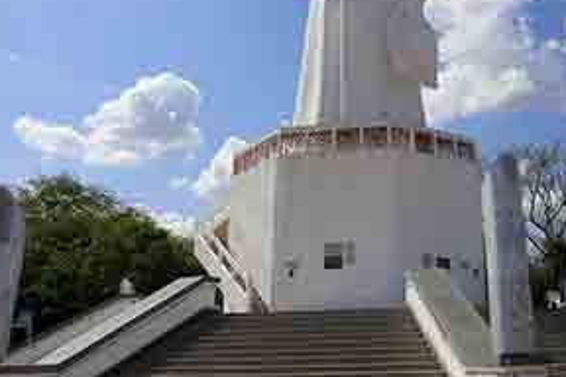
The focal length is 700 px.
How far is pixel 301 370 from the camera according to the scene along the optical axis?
14065mm

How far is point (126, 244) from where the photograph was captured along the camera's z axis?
3164 centimetres

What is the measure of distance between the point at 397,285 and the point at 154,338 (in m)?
6.66

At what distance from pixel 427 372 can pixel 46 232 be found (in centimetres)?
2472

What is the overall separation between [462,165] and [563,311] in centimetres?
538

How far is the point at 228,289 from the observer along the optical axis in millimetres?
21982

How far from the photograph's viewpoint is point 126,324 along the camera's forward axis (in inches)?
606

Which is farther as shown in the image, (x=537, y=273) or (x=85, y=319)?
(x=537, y=273)

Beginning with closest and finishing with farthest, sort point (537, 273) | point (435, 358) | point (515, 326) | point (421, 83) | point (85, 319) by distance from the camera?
point (515, 326)
point (435, 358)
point (85, 319)
point (421, 83)
point (537, 273)

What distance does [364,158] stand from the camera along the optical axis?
19976mm

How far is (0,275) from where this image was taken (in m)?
12.7

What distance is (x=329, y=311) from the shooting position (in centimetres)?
1807

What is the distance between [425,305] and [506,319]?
5.07 meters

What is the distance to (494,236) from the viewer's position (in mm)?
10295

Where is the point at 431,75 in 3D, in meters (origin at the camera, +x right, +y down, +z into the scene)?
(5.17, -3.88, 23.52)

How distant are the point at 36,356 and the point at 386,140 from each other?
32.9ft

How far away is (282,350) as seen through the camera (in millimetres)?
15200

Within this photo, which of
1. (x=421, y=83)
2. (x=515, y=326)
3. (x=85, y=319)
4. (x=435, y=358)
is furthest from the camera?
(x=421, y=83)

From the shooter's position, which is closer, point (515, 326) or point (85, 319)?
point (515, 326)

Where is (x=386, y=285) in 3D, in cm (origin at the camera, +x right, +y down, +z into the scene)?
(290, 262, 1949)

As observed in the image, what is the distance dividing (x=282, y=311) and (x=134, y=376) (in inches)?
212

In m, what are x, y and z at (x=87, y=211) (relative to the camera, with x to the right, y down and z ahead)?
(-9.58, 0.92, 38.25)

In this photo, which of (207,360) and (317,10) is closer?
(207,360)
